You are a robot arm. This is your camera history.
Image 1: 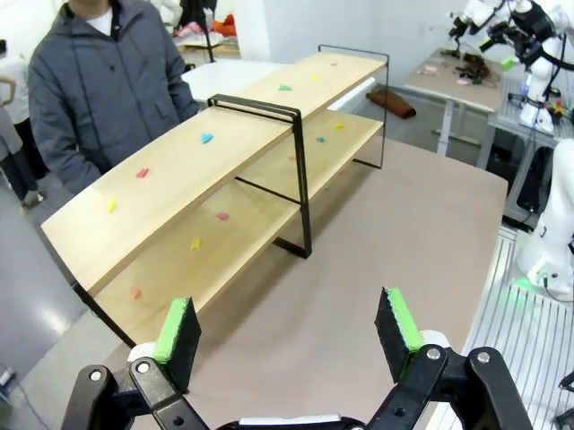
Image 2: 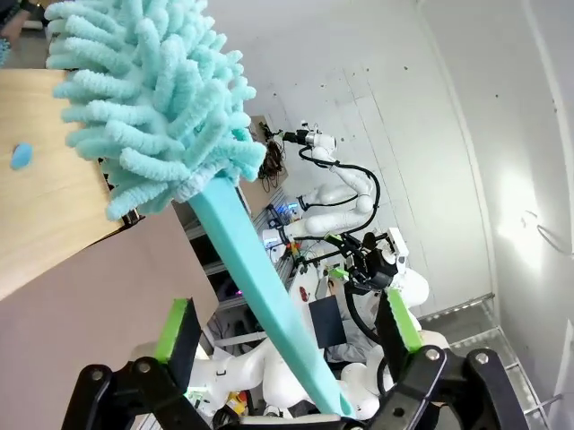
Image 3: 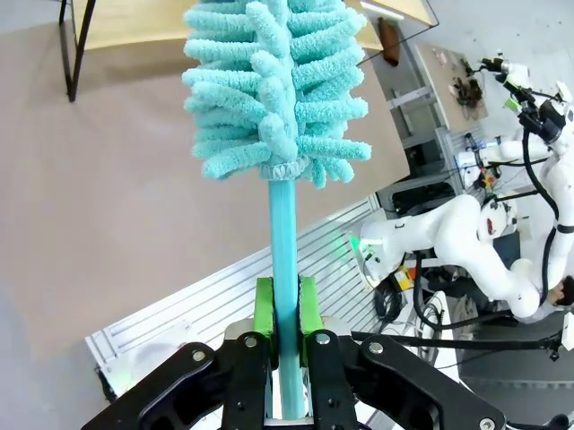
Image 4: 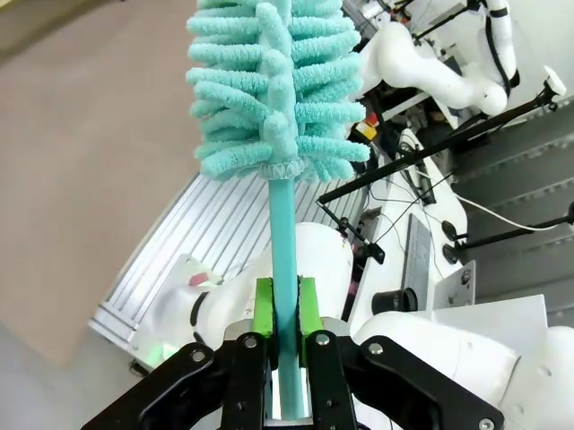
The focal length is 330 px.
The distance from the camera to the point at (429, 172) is 1.3 m.
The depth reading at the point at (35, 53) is 0.4 m.
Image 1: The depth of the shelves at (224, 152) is 0.5 m.
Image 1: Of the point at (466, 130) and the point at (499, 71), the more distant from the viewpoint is the point at (466, 130).
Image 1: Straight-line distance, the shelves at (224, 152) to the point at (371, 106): 3.0 m.
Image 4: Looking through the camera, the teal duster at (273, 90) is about 0.1 m away.
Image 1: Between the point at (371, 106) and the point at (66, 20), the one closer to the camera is the point at (66, 20).
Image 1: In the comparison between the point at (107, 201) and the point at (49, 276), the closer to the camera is the point at (107, 201).
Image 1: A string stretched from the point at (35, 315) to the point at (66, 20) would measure 2.0 m.
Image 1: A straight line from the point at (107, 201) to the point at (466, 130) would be 3.2 m long.
